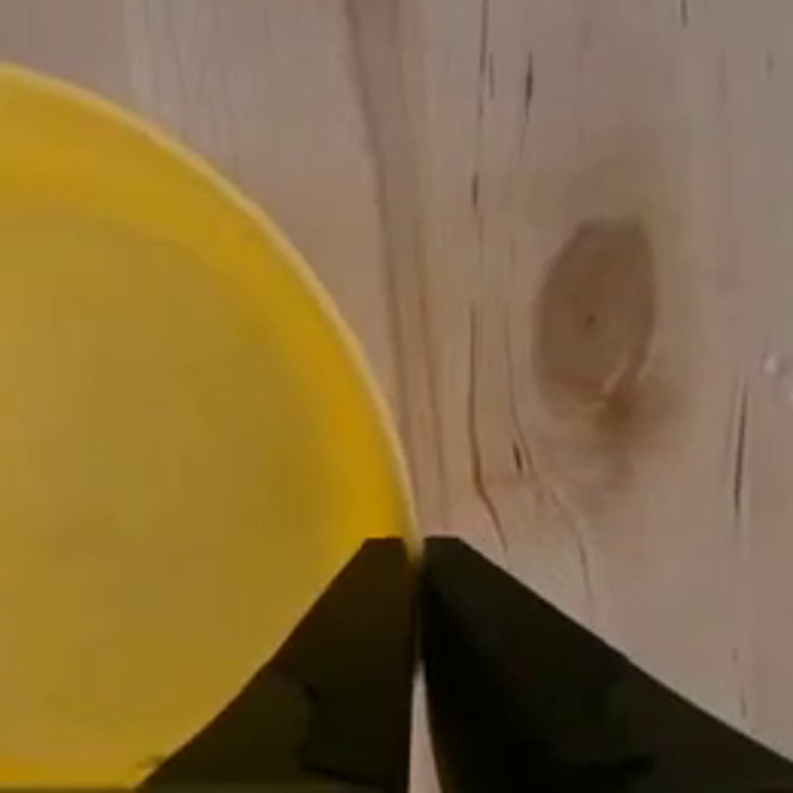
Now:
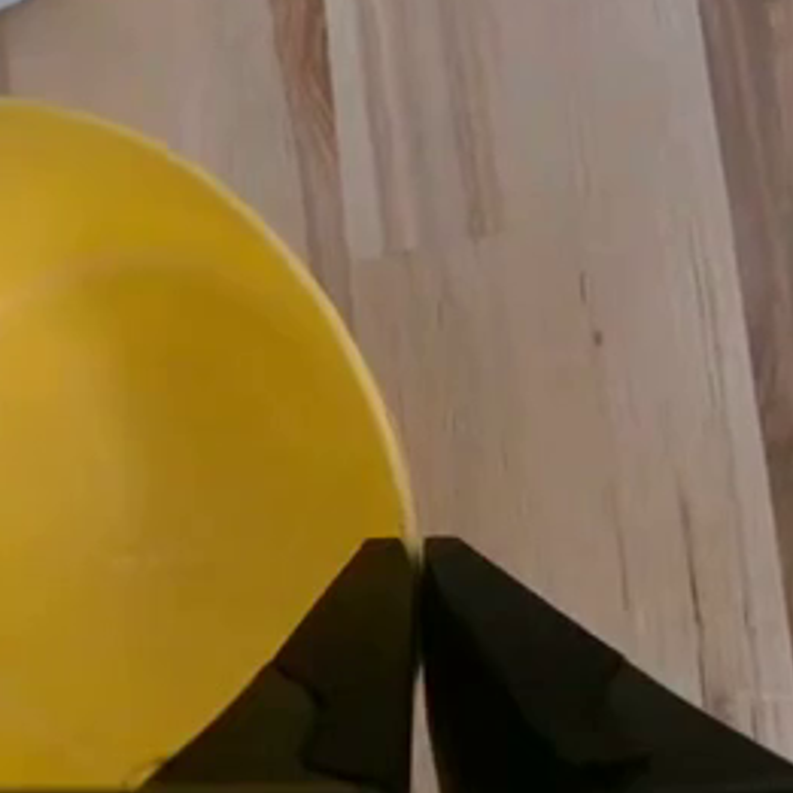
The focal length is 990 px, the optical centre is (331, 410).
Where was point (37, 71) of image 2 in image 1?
out of view
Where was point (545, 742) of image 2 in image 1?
on the gripper
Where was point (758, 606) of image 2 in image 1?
out of view
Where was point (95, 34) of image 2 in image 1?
out of view
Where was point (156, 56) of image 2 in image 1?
out of view
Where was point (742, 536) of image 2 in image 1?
out of view
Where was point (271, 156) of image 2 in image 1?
out of view
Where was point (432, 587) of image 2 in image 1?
on the gripper
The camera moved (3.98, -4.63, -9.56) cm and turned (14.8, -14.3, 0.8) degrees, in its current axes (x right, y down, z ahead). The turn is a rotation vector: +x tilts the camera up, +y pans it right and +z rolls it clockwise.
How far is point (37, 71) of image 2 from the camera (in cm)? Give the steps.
In image 1: out of view, so can't triangulate
Depth by eye ~ 29.8 cm
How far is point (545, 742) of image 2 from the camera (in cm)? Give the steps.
In image 1: it moves with the camera, so can't triangulate
Depth by eye ~ 6.3 cm
